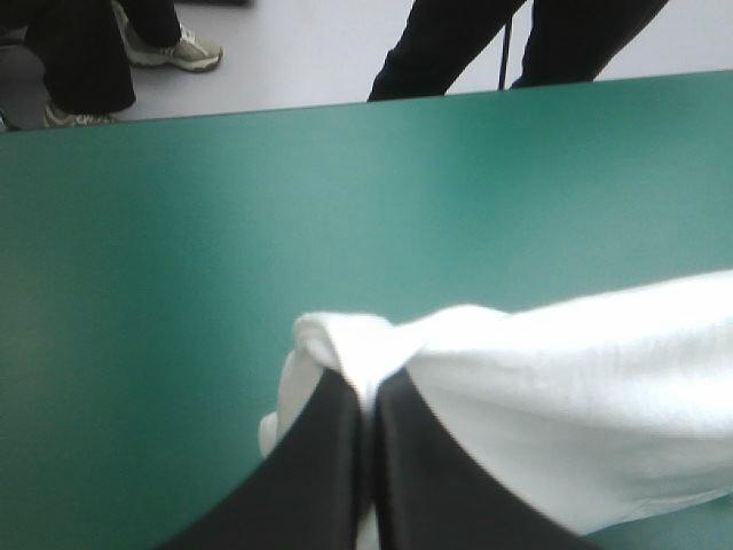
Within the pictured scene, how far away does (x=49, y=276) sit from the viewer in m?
0.509

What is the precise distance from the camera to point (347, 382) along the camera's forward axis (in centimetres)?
10.2

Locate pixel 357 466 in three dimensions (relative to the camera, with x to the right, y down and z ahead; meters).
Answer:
(-0.001, 0.037, 0.094)

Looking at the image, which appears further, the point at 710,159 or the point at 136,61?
the point at 136,61

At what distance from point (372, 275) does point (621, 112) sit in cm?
38.8

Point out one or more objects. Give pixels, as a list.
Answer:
- T-shirt (551, 401)

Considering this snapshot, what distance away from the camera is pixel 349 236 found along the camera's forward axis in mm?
562

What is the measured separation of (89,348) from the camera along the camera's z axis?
18.84 inches

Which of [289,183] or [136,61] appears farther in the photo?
[136,61]

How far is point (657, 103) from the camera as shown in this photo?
70.6cm

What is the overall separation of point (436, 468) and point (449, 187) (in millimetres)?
545

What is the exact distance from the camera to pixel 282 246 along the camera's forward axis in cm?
54.8

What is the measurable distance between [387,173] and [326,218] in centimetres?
8.9

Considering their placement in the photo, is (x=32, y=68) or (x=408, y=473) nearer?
(x=408, y=473)

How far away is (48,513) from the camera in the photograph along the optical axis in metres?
0.413

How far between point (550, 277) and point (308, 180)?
0.864 feet

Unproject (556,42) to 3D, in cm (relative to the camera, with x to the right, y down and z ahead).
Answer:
(37.5, -39.5, 110.4)

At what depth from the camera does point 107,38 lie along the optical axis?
1.329 metres
